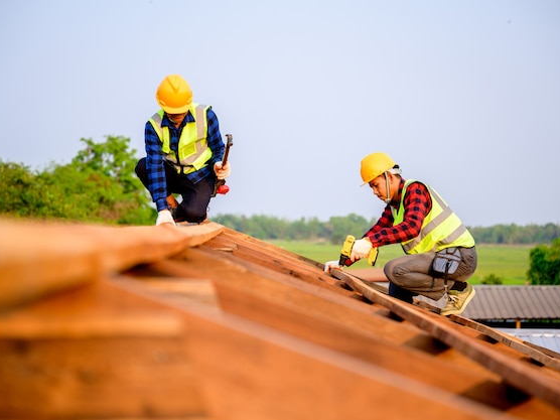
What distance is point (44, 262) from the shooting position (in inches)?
43.7

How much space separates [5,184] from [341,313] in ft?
143

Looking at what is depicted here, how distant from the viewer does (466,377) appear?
2035mm

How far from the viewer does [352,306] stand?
2998 mm

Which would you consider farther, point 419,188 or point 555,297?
point 555,297

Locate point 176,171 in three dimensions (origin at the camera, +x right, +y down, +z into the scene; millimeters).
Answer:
(-1004, -372, 6871)

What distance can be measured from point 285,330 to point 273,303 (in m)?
0.09

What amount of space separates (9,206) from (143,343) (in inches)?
1721

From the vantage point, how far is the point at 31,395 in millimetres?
1268

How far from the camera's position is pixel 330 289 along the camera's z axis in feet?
13.5

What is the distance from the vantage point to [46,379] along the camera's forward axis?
4.14 feet

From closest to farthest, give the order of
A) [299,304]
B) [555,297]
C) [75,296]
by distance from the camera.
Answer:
[75,296]
[299,304]
[555,297]

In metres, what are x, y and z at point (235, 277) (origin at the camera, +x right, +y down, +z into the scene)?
(-0.17, 0.25, 2.65)

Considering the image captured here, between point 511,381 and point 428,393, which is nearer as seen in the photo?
point 428,393

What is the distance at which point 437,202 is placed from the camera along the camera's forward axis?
6.34 meters

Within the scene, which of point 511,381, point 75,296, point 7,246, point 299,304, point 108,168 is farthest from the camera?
point 108,168

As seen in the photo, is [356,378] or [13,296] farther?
[356,378]

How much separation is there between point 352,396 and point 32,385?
2.01 ft

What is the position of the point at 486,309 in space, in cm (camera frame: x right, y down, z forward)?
(1120, 540, 3800)

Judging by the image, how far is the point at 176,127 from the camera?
646cm

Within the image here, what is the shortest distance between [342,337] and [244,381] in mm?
665

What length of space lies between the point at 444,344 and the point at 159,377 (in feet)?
5.42

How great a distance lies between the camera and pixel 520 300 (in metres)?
39.9
